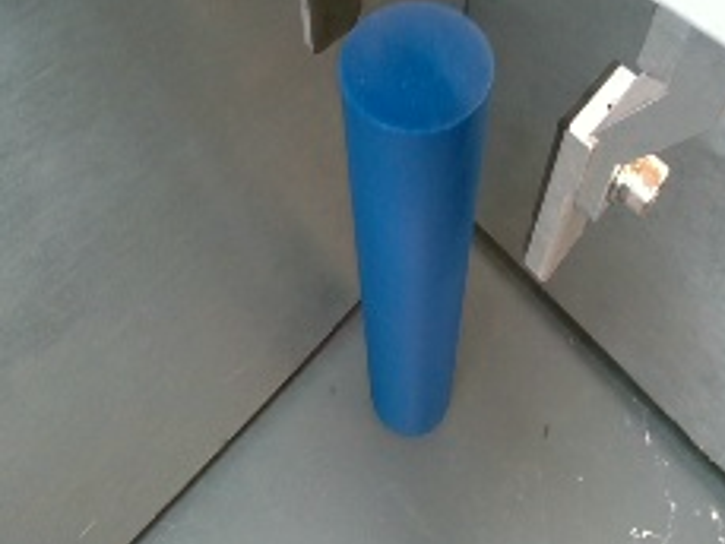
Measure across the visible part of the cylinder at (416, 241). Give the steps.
Physical size ≈ 15.0 cm
Edge pixels: (416, 4), (416, 434)
Apparent size = 434 - 4 = 430 px
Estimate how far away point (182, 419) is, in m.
0.216
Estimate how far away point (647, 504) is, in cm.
21.9
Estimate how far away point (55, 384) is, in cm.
19.2
